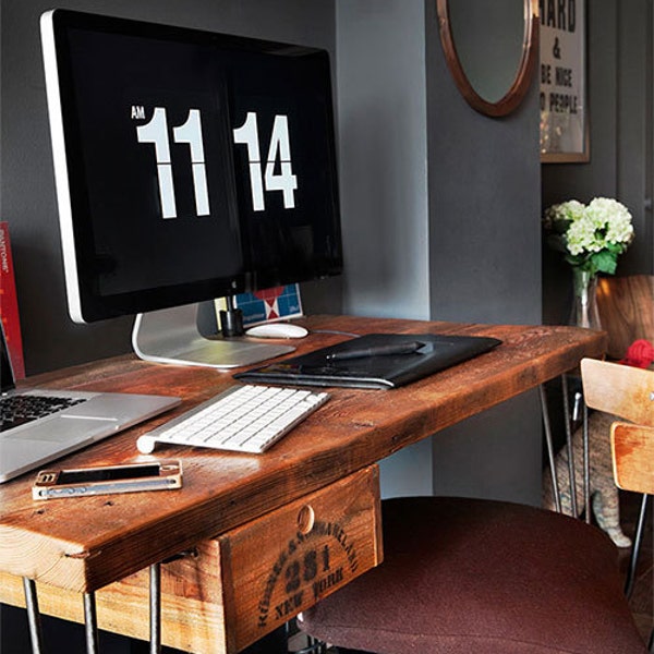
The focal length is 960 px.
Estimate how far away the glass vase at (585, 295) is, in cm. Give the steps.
Opposite edges: (588, 271), (585, 328)
Real size across the view ≈ 17.5 cm
Apparent size = √((588 − 585)² + (328 − 271)²) = 57 px
Distance = focal length × real size / apparent size = 960 × 17.5 / 57 = 294.7 cm
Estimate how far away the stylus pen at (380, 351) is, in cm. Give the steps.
Opposite edges: (325, 357), (423, 346)
Real size across the view ≈ 14.9 cm
Apparent size = √((423 − 325)² + (357 − 346)²) = 99 px
Distance = focal length × real size / apparent size = 960 × 14.9 / 99 = 144.5 cm
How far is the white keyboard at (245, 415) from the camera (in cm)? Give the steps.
Opposite edges: (136, 447), (330, 397)
Real size across the view ≈ 21.9 cm
Apparent size = √((330 − 136)² + (447 − 397)²) = 200 px
Distance = focal length × real size / apparent size = 960 × 21.9 / 200 = 105.1 cm
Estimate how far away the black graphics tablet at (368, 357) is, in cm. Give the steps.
Opposite edges: (236, 379), (500, 340)
Real size across the view ≈ 39.3 cm
Apparent size = √((500 − 236)² + (379 − 340)²) = 267 px
Distance = focal length × real size / apparent size = 960 × 39.3 / 267 = 141.3 cm
